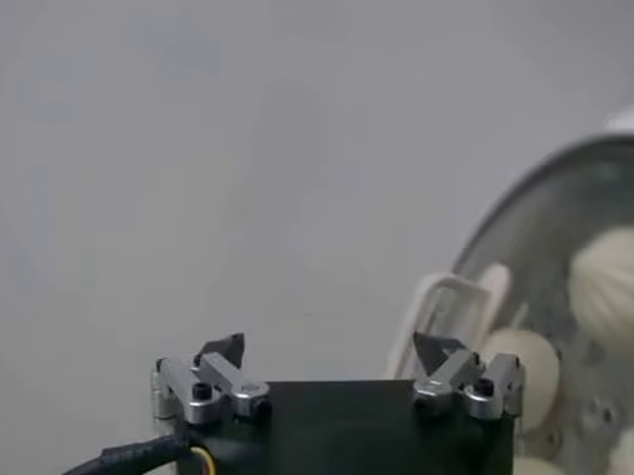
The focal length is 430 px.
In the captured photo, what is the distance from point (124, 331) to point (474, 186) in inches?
20.54

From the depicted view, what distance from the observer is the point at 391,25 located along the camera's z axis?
0.593 metres

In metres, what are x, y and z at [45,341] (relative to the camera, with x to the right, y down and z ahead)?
(-0.367, 0.141, 0.560)

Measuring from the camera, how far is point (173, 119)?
0.567 metres

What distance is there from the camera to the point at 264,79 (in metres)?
0.578

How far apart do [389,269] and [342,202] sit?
4.44 inches

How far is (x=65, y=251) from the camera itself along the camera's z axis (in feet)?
1.831

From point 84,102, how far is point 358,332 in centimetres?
48.3

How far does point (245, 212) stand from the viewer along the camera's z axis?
578mm

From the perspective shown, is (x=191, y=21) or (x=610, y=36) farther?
(x=610, y=36)

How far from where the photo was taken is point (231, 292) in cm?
58.0

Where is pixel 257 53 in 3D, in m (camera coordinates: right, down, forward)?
(-0.081, -0.250, 0.577)

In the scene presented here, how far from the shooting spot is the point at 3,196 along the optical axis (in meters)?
0.548

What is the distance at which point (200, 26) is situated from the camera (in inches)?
22.46

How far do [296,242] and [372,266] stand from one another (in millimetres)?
111

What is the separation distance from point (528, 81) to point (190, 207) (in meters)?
0.505

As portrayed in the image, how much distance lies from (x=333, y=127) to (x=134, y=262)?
1.075ft

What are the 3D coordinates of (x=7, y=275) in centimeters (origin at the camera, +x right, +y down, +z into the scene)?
(-41.2, 5.1, 54.9)

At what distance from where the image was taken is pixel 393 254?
59.0cm

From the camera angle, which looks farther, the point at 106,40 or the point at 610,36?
the point at 610,36
